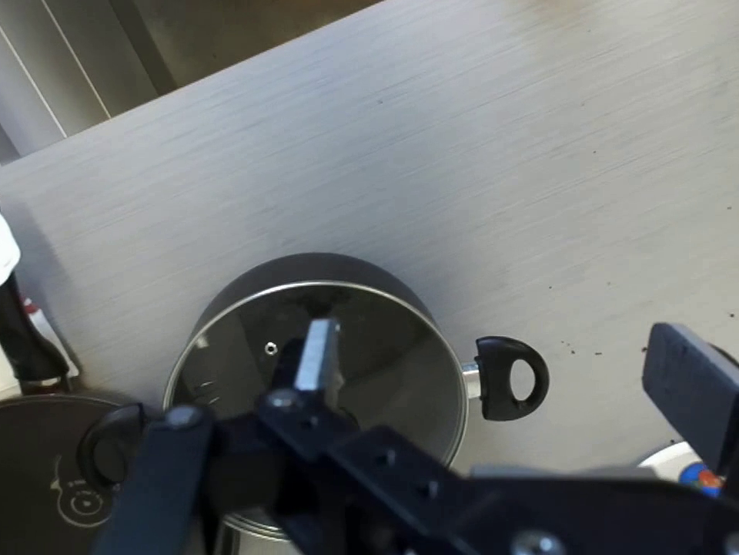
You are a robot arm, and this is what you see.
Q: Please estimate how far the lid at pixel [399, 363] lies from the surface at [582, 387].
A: 271 mm
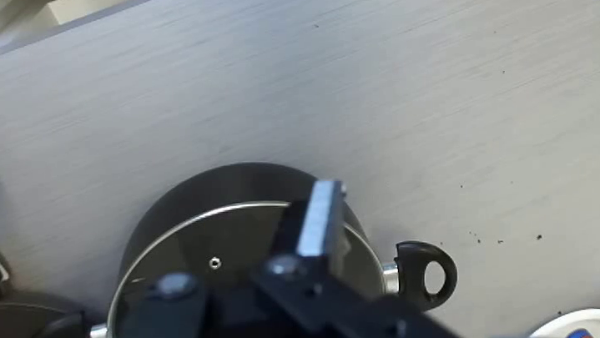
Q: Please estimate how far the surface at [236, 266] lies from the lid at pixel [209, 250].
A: 27 mm
